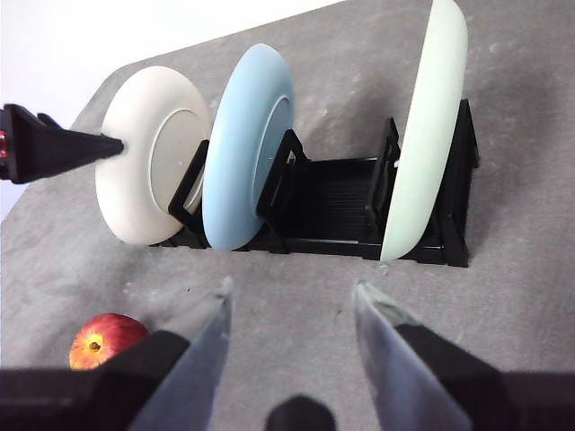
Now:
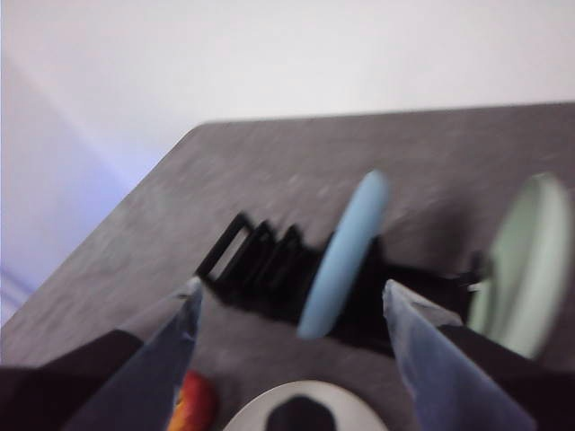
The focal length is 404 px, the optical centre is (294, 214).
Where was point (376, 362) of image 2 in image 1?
[307, 264]
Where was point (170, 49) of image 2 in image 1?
out of view
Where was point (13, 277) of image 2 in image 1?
out of view
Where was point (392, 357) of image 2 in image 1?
[323, 254]
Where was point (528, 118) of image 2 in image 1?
out of view
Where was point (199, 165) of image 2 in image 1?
hidden
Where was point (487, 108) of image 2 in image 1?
out of view
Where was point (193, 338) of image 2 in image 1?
on the gripper
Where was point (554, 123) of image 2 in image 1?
out of view
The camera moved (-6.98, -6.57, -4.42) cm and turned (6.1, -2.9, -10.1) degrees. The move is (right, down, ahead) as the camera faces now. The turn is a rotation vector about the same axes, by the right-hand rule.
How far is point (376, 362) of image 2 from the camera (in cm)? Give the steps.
Match in image 1: (307, 264)
Lens distortion: small
With the camera's turn undone = (307, 264) rotated by (-6.1, 2.9, 10.1) degrees = (315, 312)
Shift in x = 315 − 376 = -61 px
Pixels from centre = 315 − 294 = 21 px
Depth = (focal length × move right − pixels from centre × move ahead) / shift = (404 × (-6.98) − 21 × (-4.42)) / (-61) = (-2819.92 − (-92.82)) / (-61) = -2727.1 / (-61) = 44.7 cm
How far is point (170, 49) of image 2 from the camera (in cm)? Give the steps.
Match in image 1: out of view, so can't triangulate
Depth ≈ 92.5 cm
